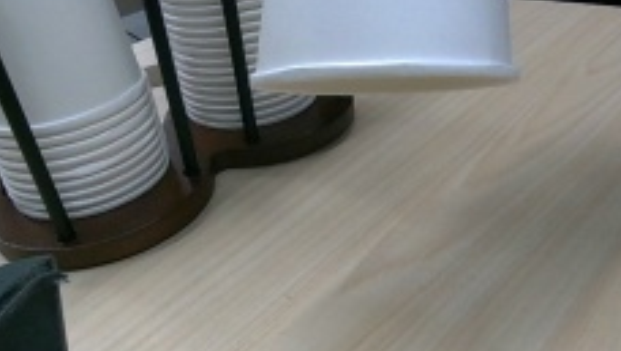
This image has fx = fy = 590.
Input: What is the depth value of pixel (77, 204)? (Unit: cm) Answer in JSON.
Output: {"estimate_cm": 24.9}
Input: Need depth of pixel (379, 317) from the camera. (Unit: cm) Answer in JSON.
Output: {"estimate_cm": 20.1}
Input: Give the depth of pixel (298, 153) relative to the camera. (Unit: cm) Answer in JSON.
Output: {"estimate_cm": 30.1}
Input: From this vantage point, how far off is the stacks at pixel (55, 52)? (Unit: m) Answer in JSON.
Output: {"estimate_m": 0.226}
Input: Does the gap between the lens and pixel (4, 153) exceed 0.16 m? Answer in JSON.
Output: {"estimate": true}
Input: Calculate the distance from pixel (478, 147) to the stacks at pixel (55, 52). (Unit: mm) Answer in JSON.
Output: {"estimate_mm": 194}
